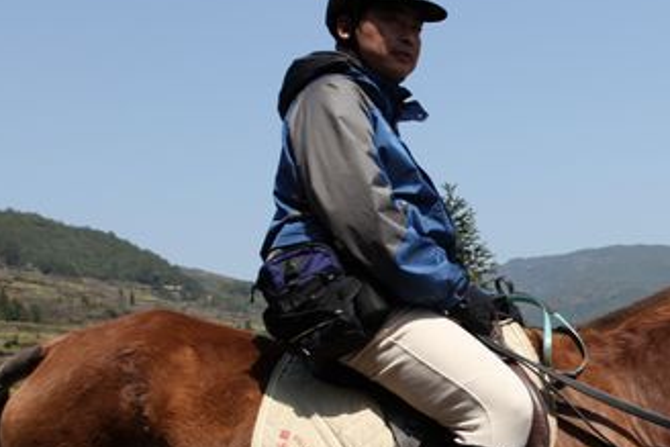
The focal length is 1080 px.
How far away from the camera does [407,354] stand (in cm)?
357

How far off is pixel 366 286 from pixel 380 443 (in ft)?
1.80

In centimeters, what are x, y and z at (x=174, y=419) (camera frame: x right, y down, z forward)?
(-55, 68, 385)

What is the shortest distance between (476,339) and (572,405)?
0.44 metres

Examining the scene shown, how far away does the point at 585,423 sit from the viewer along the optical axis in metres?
3.73

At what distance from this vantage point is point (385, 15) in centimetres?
389

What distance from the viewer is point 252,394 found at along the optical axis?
3.89m

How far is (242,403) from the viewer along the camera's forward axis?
3.87 m

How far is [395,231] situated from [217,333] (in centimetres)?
98

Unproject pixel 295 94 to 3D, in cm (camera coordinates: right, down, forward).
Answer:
(-13, -45, 386)

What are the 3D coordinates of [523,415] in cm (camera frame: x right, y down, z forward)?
(62, 64, 350)

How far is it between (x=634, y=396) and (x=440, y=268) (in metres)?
0.97

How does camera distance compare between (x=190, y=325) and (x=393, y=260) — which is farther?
(x=190, y=325)

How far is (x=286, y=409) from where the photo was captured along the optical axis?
12.4 feet

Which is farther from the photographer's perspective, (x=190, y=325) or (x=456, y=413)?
(x=190, y=325)

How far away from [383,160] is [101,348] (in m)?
1.24

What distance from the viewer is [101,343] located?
13.3 feet

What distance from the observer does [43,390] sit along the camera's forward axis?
4033 millimetres

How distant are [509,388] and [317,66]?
1.28m

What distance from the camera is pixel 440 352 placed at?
3558 mm
